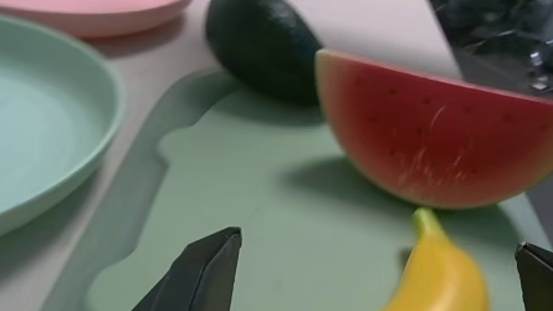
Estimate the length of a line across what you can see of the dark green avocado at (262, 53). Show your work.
True span ≈ 5.4 cm
Opposite edges: (247, 85), (288, 4)
Span in the image = √((288 - 247)² + (85 - 4)²) = 91 px
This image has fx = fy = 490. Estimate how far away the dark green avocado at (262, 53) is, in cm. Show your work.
Distance = focal length × true span / span in the image = 490 × 5.4 / 91 = 29.1 cm
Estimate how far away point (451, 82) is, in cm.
22.3
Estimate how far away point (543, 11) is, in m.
2.70
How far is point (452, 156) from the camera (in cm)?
23.6
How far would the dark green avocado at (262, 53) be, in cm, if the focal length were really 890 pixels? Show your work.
Distance = focal length × true span / span in the image = 890 × 5.4 / 91 = 52.8 cm
